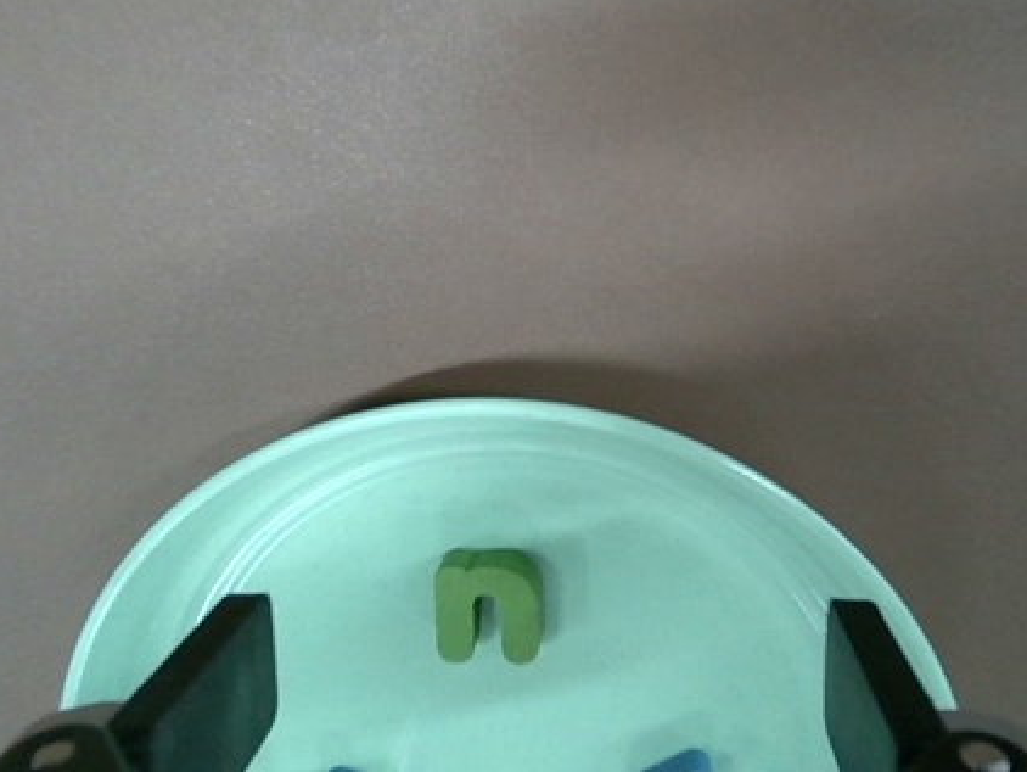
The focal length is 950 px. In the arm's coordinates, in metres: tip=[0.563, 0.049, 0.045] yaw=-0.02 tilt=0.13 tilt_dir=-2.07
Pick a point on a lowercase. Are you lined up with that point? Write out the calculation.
Lowercase: at (485, 568)
Spot straight below the gripper: (575, 532)
Error right in the image ≈ -0.019 m
Error up in the image ≈ -0.005 m
Image right, in the arm's axes = (cos(yaw), sin(yaw)) = (cos(-0.02), sin(-0.02)) = (1.000, -0.020)
Image up, in the arm's axes = (-sin(yaw), cos(yaw)) = (0.020, 1.000)
Move = error right · image right + error up · image up = -0.019 · (1.000, -0.020) + (-0.005) · (0.020, 1.000) = (-0.019, -0.005) m
Goal = tip + move = (0.563, 0.049) + (-0.019, -0.005) = (0.544, 0.044) m
Distance to move = √((-0.019)² + (-0.005)²) = 0.01965 m
Lined up (within 0.02 m)? 0.01965 < 0.02, so yes
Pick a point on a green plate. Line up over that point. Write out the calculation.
Green plate: at (675, 507)
Spot straight below the gripper: (575, 532)
Error right in the image ≈ 0.022 m
Error up in the image ≈ 0.006 m
Image right, in the arm's axes = (cos(yaw), sin(yaw)) = (cos(-0.02), sin(-0.02)) = (1.000, -0.020)
Image up, in the arm's axes = (-sin(yaw), cos(yaw)) = (0.020, 1.000)
Move = error right · image right + error up · image up = 0.022 · (1.000, -0.020) + 0.006 · (0.020, 1.000) = (0.022, 0.006) m
Goal = tip + move = (0.563, 0.049) + (0.022, 0.006) = (0.585, 0.055) m
Distance to move = √(0.022² + 0.006²) = 0.023 m
Already lined up (within 0.02 m)? 0.023 ≥ 0.02, so no
